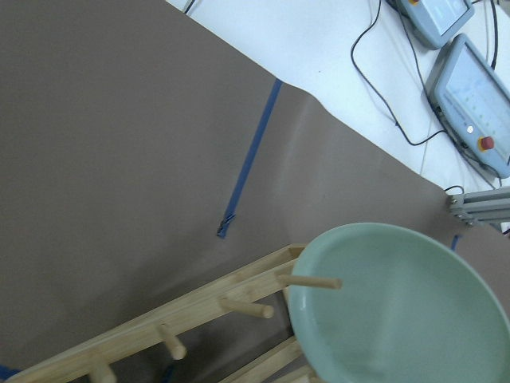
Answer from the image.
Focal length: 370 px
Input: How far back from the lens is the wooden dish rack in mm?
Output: 346
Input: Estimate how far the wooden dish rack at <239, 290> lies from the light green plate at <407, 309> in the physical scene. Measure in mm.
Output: 157
